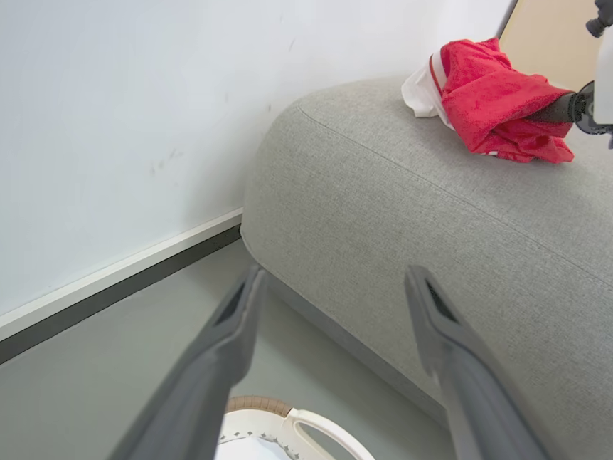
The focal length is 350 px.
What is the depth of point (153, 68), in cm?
38.9
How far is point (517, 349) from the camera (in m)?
0.33
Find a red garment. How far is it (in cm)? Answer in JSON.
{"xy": [497, 98], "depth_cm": 33.6}
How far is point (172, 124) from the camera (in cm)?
44.9
